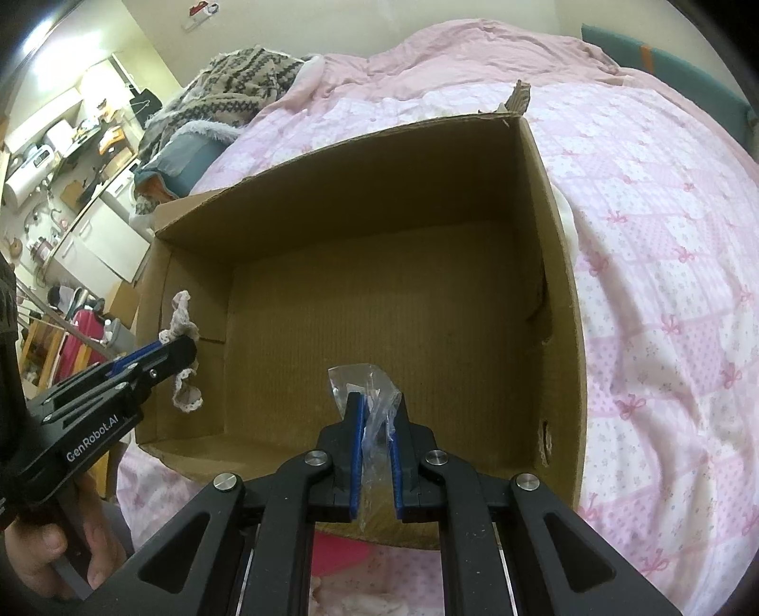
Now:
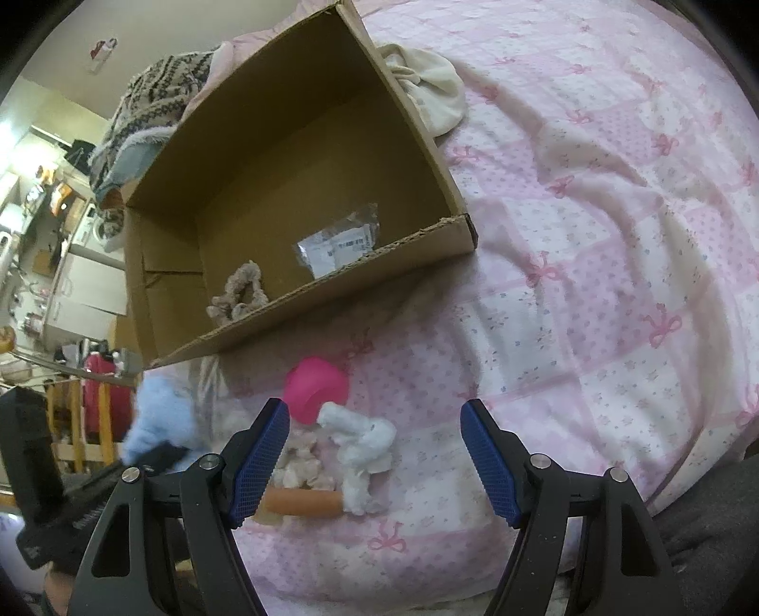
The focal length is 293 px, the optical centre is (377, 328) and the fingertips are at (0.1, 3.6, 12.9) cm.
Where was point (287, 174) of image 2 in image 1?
[363, 282]
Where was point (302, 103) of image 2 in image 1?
[412, 208]
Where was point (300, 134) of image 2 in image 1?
[393, 238]
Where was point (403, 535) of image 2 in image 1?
out of view
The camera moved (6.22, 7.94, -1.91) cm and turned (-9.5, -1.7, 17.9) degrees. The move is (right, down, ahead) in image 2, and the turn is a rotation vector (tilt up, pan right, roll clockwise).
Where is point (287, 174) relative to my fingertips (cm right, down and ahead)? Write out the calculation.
Same point in image 1: (363, 282)
Lens distortion: too large to triangulate
Estimated depth ≈ 23.9 cm
Right of the camera ≈ -8.5 cm
Down from the camera ≈ -14.6 cm
Offset = (right, down, depth) - fingertips = (-8.5, -14.6, 23.9) - (0.1, 3.6, 12.9) = (-8.6, -18.2, 11.0) cm
Would closing now pinch that exact spot? no
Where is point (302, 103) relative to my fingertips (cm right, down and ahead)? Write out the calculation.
Same point in image 1: (412, 208)
Lens distortion: too large to triangulate
Estimated depth ≈ 19.2 cm
Right of the camera ≈ -6.5 cm
Down from the camera ≈ -19.7 cm
Offset = (right, down, depth) - fingertips = (-6.5, -19.7, 19.2) - (0.1, 3.6, 12.9) = (-6.6, -23.3, 6.3) cm
Would closing now pinch that exact spot? no
